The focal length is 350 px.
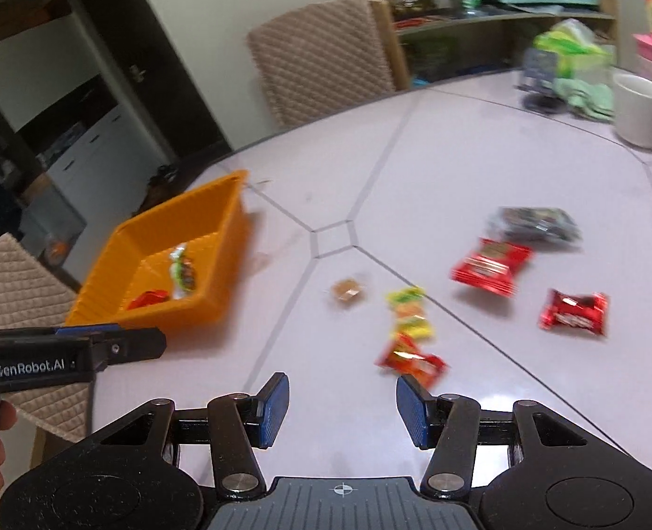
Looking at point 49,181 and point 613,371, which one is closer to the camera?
point 613,371

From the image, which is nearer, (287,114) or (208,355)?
(208,355)

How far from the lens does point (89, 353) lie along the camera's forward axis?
0.133m

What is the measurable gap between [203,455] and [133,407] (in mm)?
131

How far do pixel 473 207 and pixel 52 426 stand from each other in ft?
3.475

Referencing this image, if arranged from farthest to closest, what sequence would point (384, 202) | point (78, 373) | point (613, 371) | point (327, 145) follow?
1. point (327, 145)
2. point (384, 202)
3. point (613, 371)
4. point (78, 373)

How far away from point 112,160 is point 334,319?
9.214 ft

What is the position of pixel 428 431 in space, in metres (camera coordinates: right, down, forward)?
(0.029, 0.047, 0.090)

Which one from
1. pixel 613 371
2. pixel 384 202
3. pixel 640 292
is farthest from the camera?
pixel 384 202

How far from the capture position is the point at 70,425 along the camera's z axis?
711 millimetres

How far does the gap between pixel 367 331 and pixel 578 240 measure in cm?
22.4

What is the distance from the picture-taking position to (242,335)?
1.139 ft

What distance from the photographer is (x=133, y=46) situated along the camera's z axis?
7.556ft

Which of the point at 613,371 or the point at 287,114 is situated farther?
the point at 287,114

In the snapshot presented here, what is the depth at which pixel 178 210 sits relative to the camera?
0.481 metres

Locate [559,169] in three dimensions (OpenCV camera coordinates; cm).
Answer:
(27.9, -12.2, 34.6)

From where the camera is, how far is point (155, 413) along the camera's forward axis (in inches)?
3.05

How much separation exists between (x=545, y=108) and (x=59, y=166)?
2.558 metres

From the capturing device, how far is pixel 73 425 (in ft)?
2.360

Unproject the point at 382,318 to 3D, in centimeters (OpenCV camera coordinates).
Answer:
(4.9, 4.7, 30.1)

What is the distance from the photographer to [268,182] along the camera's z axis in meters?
0.544

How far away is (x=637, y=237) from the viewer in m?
0.247

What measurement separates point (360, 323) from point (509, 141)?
32.8cm
